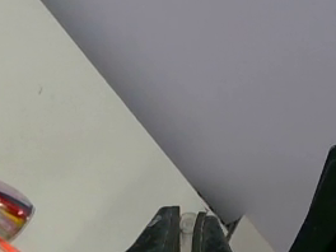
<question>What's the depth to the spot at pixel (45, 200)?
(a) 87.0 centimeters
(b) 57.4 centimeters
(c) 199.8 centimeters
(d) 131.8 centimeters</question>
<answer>b</answer>
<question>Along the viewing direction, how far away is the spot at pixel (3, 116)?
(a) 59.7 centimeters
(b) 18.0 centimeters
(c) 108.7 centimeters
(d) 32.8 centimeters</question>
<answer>a</answer>
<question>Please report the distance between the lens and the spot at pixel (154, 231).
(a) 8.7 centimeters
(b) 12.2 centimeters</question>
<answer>b</answer>
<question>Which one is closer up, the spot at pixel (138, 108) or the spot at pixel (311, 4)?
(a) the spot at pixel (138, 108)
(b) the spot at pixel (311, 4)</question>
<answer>b</answer>
